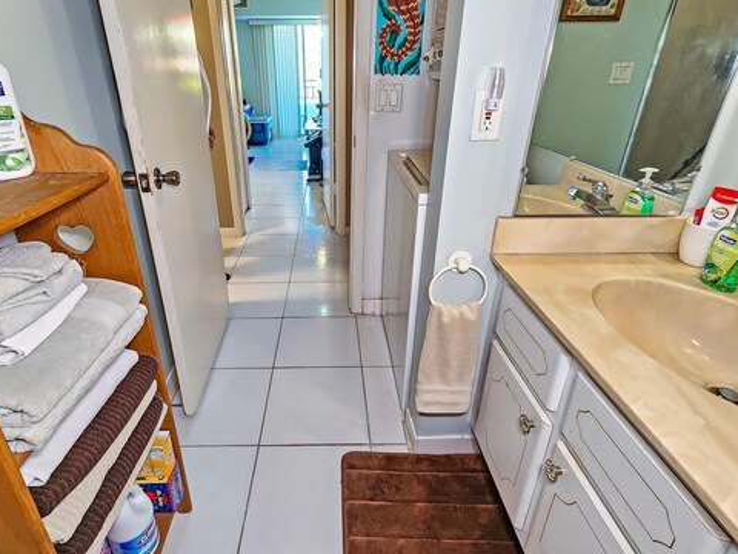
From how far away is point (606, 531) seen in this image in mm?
780

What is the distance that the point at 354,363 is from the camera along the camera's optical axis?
1996 mm

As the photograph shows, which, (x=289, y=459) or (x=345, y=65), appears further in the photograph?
(x=345, y=65)

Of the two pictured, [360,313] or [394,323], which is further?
[360,313]

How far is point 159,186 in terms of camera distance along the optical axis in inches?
46.8

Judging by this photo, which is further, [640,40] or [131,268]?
[640,40]

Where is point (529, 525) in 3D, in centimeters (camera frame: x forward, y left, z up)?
(108, -39, -62)

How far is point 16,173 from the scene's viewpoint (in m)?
0.68

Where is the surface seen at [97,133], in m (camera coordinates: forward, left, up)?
(1.15, 0.84, 0.45)

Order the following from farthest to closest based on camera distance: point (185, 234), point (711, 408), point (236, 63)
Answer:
point (236, 63), point (185, 234), point (711, 408)

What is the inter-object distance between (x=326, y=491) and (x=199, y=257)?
3.36ft

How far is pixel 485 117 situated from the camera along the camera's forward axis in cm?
102

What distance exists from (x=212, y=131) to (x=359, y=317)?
1.72 meters

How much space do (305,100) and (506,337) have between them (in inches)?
289

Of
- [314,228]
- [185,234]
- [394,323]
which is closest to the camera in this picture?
[185,234]

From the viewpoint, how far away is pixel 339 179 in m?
3.13

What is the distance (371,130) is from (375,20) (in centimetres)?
45

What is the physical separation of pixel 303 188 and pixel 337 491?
370 centimetres

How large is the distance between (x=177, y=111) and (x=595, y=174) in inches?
54.5

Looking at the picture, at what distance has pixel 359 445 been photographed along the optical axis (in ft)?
5.19

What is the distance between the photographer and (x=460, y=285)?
49.3 inches

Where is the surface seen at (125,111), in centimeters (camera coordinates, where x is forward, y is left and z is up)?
(104, 68, 46)

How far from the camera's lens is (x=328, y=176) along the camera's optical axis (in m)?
3.56
